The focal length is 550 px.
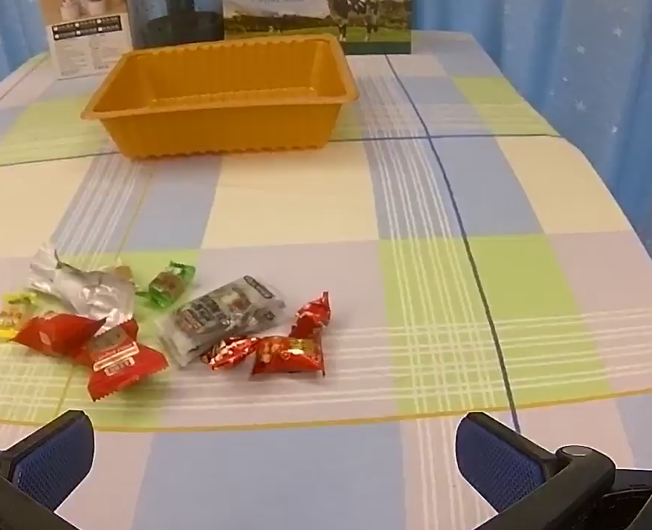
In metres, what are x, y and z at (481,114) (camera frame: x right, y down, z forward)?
(0.189, -0.181, 0.634)

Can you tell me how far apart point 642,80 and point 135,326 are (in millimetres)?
993

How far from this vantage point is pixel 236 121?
52.2 cm

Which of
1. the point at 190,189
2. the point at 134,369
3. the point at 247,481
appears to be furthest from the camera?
the point at 190,189

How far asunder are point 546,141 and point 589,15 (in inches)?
17.85

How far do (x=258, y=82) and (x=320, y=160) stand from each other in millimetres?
191

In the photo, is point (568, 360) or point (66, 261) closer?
point (568, 360)

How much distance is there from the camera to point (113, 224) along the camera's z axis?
479 millimetres

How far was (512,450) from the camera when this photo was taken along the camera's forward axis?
0.10m

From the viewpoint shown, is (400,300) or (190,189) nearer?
(400,300)

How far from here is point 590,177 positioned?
535 millimetres

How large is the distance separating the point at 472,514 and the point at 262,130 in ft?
1.31

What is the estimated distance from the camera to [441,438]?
1.030 feet

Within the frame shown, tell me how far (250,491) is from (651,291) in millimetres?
347

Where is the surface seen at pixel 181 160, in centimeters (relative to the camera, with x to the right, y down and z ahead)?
(-14.9, -10.9, 55.8)

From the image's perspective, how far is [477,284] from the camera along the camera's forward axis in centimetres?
41.6

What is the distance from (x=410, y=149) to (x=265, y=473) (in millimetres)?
384

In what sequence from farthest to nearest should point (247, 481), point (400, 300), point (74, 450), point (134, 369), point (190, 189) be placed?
1. point (190, 189)
2. point (400, 300)
3. point (134, 369)
4. point (247, 481)
5. point (74, 450)

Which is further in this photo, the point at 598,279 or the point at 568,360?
the point at 598,279

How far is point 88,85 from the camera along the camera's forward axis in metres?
0.74

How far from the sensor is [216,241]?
458mm

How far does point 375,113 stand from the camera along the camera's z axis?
0.63 metres

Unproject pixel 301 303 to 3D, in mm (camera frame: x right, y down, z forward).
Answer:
(-18, 28, 403)
